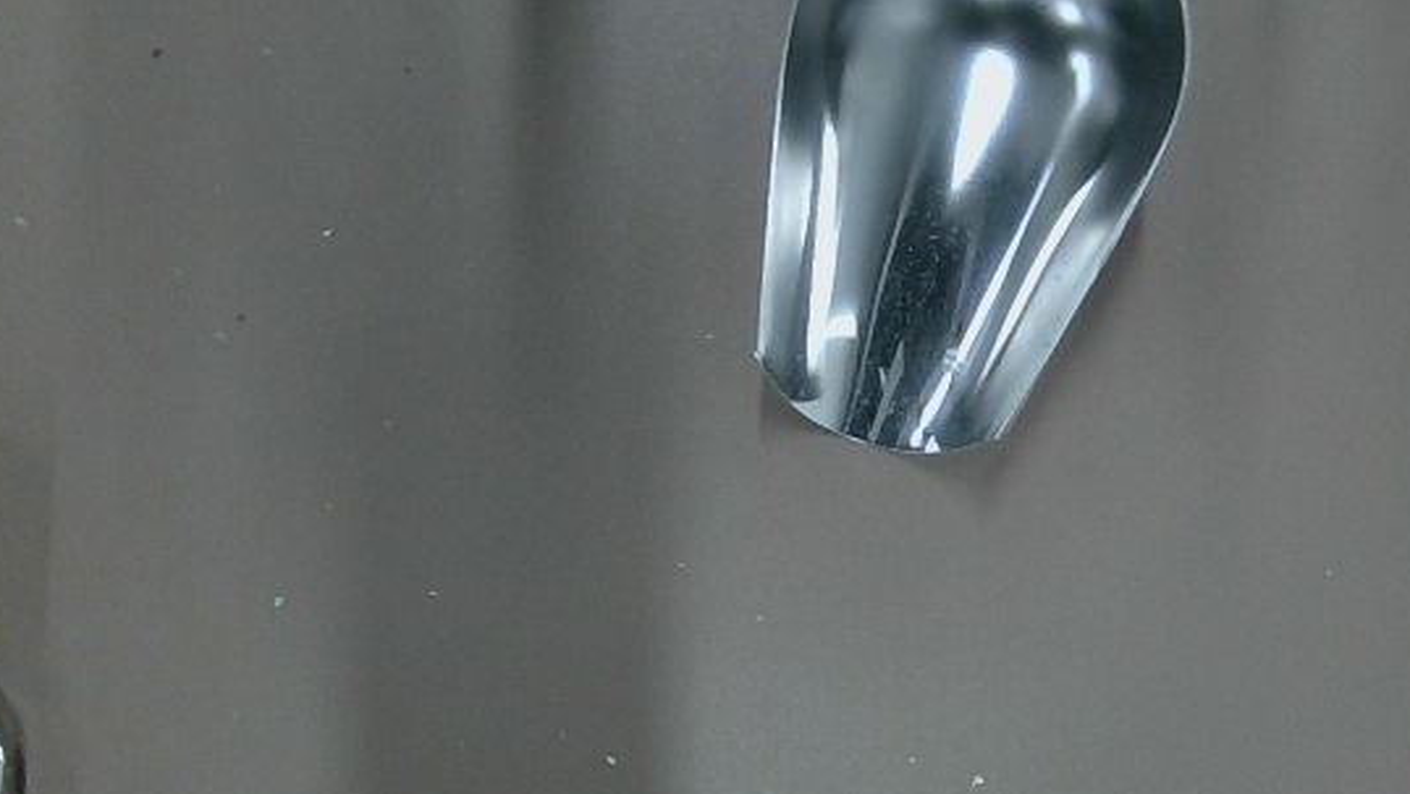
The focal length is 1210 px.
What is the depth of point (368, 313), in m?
0.334
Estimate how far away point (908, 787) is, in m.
0.338
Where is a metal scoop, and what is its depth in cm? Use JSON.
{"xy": [986, 58], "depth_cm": 30.4}
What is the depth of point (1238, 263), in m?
0.330
